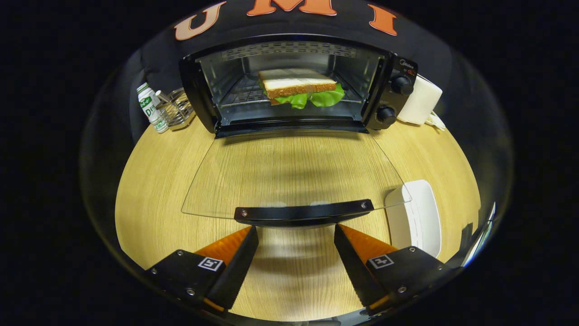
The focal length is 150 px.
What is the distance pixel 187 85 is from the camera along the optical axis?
123 millimetres

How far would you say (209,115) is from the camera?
0.599 feet

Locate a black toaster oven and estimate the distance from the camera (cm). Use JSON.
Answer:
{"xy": [389, 90], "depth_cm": 15.0}

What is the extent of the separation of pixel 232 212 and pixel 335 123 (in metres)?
0.21

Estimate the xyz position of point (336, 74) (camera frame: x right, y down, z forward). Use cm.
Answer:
(10.5, -26.5, 28.2)

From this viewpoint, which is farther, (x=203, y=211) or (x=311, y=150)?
(x=311, y=150)

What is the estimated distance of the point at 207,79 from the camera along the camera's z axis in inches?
5.46

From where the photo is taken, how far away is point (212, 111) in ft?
0.60

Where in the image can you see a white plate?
(418, 217)

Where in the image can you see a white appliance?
(421, 102)

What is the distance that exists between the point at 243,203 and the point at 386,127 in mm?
278

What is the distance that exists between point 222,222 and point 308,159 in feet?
0.52

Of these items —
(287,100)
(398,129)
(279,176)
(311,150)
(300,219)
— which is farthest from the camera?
(398,129)

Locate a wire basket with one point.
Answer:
[177,108]

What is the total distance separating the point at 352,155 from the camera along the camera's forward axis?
0.23m

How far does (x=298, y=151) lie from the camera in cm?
23.1

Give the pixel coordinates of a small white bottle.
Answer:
(151,108)

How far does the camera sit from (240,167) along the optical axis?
0.21 m

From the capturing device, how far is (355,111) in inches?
8.93

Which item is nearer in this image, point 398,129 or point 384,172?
point 384,172

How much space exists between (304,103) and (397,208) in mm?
191

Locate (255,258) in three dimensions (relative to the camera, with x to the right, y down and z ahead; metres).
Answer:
(-0.044, 0.119, 0.139)
